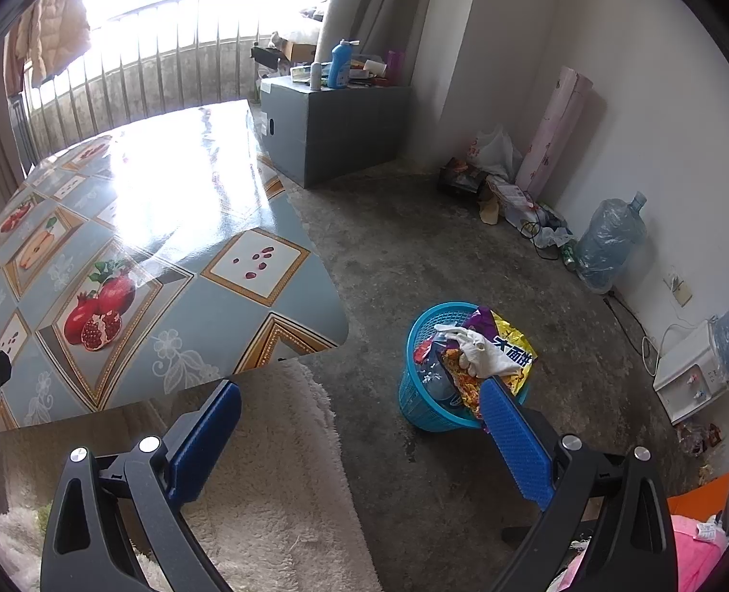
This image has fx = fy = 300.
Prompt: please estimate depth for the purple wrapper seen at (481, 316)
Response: 0.553 meters

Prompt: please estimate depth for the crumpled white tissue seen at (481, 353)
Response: 0.467 meters

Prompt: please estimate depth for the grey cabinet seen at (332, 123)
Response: 0.969 meters

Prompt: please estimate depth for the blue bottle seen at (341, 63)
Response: 0.797 meters

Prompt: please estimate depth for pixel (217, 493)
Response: 0.161 meters

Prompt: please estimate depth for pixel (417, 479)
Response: 0.546 meters

